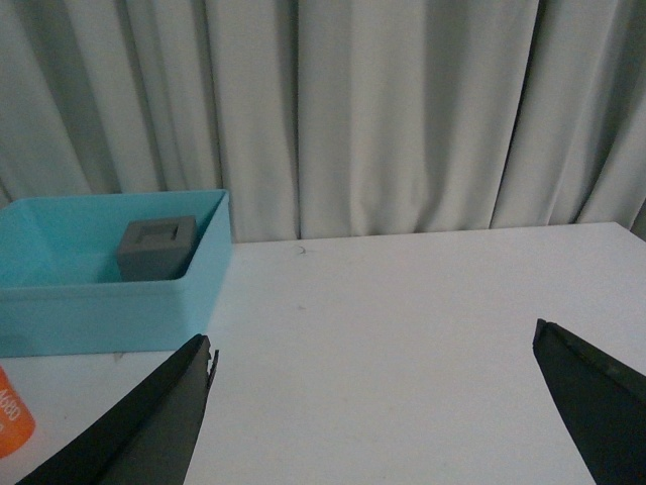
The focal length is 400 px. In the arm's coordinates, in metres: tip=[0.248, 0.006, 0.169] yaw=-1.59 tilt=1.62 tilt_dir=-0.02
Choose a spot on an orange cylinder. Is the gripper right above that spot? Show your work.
Orange cylinder: at (16, 419)
Going straight down, the gripper lands: below the image
Error right in the image ≈ -0.281 m
Error up in the image ≈ 0.158 m
Image right, in the arm's axes = (cos(yaw), sin(yaw)) = (cos(-1.59), sin(-1.59)) = (-0.019, -1.000)
Image up, in the arm's axes = (-sin(yaw), cos(yaw)) = (1.000, -0.019)
Move = error right × image right + error up × image up = -0.281 × (-0.019, -1.000) + 0.158 × (1.000, -0.019) = (0.163, 0.278) m
Target = tip + move = (0.248, 0.006) + (0.163, 0.278) = (0.411, 0.284) m
Distance to move = √(0.163² + 0.278²) = 0.322 m
Lined up (within 0.02 m)? 0.322 ≥ 0.02, so no
